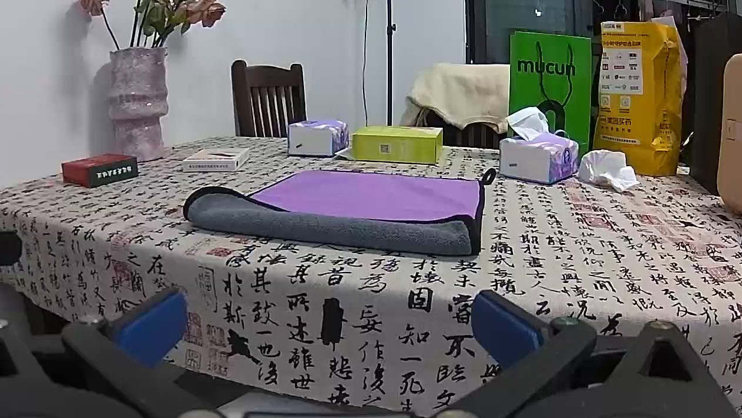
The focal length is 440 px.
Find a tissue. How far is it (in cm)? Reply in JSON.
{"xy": [602, 167], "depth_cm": 62.7}
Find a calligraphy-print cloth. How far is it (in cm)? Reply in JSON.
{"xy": [357, 327], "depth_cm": 32.6}
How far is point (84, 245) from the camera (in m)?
0.439
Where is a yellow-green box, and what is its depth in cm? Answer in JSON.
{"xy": [373, 143], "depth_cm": 83.5}
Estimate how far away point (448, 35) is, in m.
2.191
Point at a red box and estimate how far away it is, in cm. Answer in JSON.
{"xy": [101, 169], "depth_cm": 65.0}
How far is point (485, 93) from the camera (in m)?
1.653
